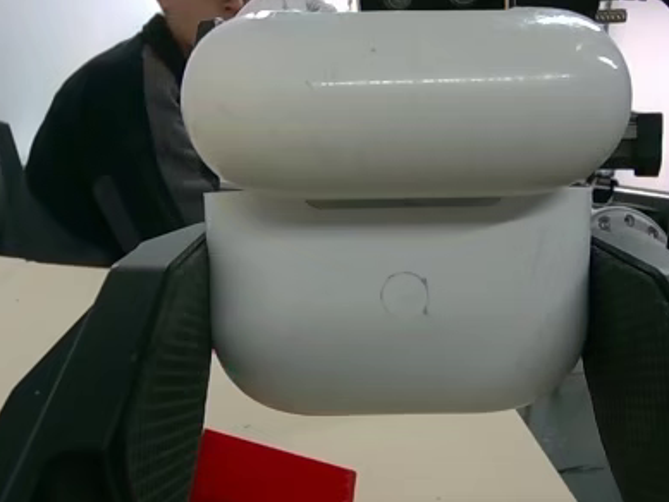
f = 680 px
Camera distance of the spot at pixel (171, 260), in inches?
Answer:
3.2 in from the camera.
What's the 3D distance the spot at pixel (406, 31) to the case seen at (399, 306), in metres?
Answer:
0.033 m or so.
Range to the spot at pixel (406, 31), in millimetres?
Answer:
I'd say 77 mm.
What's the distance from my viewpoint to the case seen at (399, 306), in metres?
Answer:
It's roughly 0.085 m from the lens.
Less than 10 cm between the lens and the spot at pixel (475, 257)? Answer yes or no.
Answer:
yes
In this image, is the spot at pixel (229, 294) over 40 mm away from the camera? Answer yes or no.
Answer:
yes
